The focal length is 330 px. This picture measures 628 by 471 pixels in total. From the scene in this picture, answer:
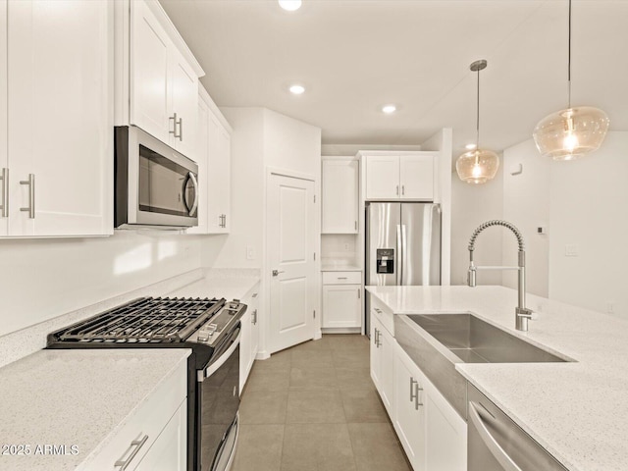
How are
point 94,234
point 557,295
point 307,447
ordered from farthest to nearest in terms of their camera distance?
point 557,295 > point 307,447 > point 94,234

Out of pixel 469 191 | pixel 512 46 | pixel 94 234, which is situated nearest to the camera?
pixel 94 234

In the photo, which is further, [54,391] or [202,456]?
[202,456]

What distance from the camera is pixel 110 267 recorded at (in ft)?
5.64

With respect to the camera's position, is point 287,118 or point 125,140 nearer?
point 125,140

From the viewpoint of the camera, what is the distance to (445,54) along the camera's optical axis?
2.47m

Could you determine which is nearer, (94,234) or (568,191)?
(94,234)

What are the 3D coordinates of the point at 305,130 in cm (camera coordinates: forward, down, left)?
(400, -129, 10)

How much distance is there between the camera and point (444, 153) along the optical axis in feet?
13.9

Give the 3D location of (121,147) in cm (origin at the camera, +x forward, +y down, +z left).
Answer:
(123, -33, 72)

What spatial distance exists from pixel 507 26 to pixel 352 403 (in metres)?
2.85

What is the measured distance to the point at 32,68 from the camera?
864 mm

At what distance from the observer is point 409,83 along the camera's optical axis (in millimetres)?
2982

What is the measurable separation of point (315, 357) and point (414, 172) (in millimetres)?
2635

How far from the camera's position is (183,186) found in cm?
176

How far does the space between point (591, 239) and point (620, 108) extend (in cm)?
168

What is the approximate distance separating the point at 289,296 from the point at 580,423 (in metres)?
3.12

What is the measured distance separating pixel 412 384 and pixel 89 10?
2.04 meters

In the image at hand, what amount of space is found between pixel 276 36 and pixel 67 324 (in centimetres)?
208

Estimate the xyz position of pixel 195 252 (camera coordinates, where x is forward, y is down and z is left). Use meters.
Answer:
(3.25, 0.17, 1.17)

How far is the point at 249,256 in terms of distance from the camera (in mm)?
3439

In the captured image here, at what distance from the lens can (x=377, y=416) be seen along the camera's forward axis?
2.36 metres

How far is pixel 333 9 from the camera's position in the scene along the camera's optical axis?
1.96 meters
